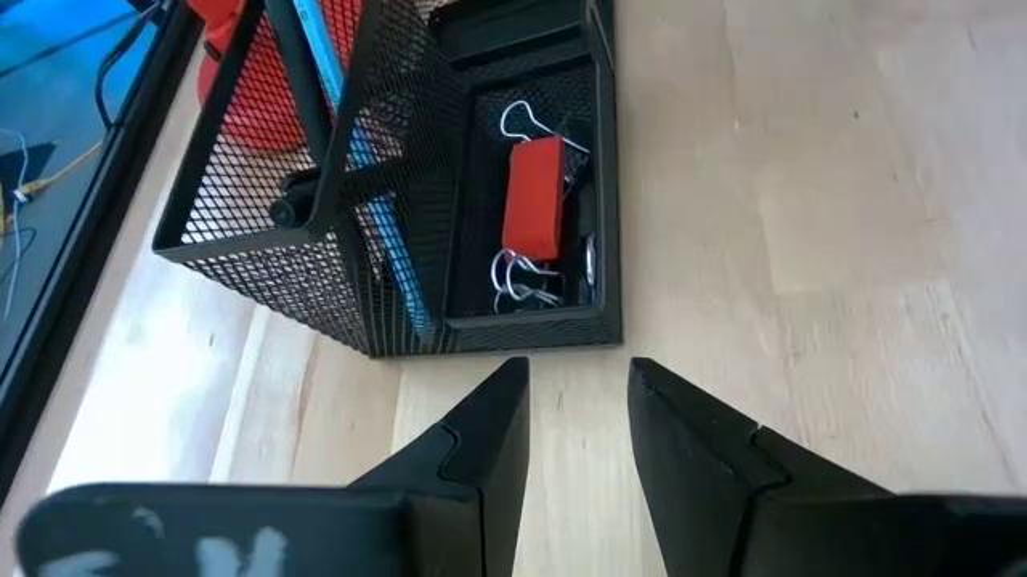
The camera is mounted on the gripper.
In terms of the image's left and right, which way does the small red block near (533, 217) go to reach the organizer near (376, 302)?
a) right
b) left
b) left
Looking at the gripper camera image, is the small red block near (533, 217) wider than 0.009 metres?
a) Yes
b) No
a) Yes
